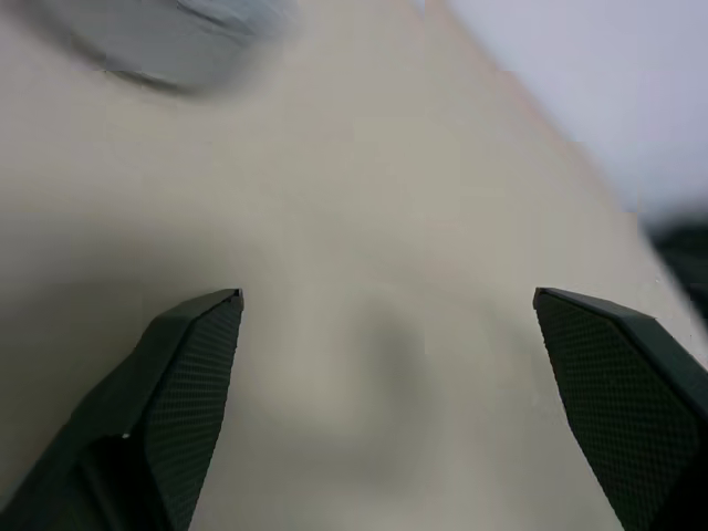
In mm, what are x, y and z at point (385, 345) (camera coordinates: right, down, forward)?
(12, 29, 153)

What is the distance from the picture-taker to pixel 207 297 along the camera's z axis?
90mm

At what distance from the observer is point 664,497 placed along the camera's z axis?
6.1 centimetres

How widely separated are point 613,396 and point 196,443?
7.0 centimetres

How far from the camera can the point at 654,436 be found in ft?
0.20

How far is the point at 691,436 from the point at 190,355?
0.236ft

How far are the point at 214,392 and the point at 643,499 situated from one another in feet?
0.24

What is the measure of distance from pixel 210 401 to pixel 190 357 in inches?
0.55

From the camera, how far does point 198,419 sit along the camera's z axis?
74 mm

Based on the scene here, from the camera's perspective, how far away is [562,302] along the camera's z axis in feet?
0.29

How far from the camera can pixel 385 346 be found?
15.2 centimetres

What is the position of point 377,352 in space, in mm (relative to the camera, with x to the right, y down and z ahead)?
(9, 30, 148)

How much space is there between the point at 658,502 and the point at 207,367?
0.07m

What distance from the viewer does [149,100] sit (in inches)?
5.31

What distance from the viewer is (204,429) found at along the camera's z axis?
0.250 ft

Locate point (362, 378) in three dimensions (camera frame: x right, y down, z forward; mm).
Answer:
(4, 36, 136)

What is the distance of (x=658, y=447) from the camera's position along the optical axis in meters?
0.06
